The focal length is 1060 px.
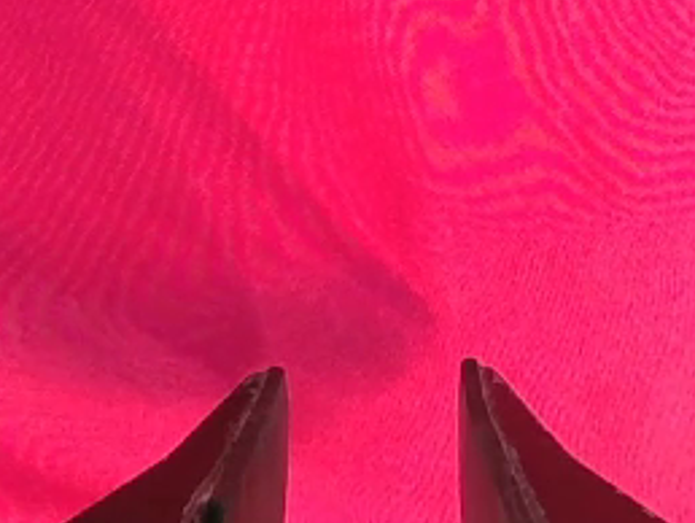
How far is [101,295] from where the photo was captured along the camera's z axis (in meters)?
0.149

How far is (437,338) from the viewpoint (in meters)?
0.159

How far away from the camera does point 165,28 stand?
5.05 inches

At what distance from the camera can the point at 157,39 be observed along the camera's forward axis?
0.129 meters

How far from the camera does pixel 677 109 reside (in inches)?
5.54

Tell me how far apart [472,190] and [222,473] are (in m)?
0.060

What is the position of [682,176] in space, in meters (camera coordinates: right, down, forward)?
(0.047, -0.012, 0.147)

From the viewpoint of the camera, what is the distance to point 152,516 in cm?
9.3

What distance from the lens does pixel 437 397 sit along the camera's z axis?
16.5 cm

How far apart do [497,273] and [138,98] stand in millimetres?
57

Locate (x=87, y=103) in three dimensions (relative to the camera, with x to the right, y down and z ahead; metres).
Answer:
(-0.032, -0.020, 0.133)

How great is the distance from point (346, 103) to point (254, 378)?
1.54 inches

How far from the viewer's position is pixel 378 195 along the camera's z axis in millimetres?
145

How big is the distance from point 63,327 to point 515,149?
68mm

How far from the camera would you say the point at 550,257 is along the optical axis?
153 mm

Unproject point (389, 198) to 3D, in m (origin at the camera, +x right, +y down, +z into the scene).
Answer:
(0.006, -0.009, 0.145)

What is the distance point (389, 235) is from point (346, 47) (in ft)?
0.096
